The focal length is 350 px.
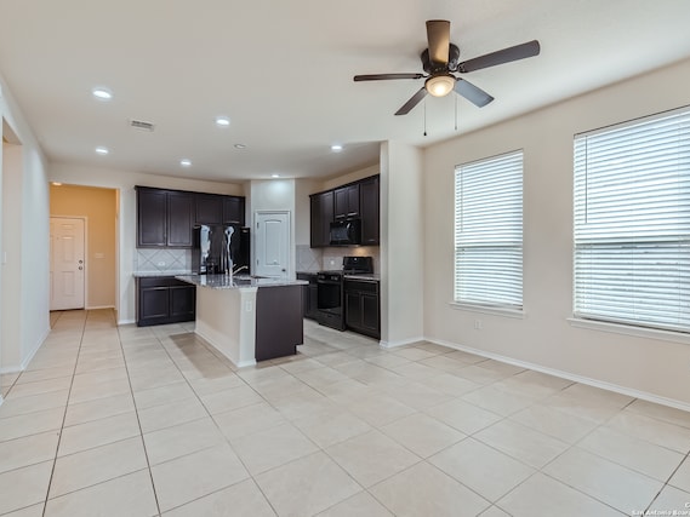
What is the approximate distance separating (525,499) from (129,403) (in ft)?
9.62

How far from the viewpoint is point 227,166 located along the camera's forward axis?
597 centimetres

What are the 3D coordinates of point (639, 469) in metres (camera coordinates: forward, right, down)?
(2.02, 1.70, 1.21)

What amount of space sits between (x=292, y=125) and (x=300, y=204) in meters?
2.94

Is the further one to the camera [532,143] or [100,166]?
[100,166]

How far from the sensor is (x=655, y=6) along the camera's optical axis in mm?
2115

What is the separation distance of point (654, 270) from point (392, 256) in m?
2.60

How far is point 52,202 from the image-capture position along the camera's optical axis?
7579 millimetres

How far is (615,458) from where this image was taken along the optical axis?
2.13 meters

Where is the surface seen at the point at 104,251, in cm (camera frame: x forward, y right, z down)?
(805, -545, -17)

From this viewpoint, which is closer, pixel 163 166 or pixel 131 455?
pixel 131 455

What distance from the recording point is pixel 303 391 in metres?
3.16

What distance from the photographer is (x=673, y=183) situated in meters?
2.82

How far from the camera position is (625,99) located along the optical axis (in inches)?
120

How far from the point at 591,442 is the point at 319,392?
6.62 ft

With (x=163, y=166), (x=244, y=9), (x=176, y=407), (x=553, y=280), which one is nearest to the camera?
(x=244, y=9)

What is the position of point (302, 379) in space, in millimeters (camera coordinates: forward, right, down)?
(3461, -416, 1186)

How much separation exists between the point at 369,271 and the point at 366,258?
23 centimetres

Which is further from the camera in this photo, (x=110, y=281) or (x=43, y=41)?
(x=110, y=281)

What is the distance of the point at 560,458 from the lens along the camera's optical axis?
213cm

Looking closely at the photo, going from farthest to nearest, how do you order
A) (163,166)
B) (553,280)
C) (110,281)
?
(110,281) > (163,166) > (553,280)

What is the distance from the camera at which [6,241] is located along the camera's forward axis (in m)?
3.67

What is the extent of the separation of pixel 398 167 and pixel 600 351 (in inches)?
119
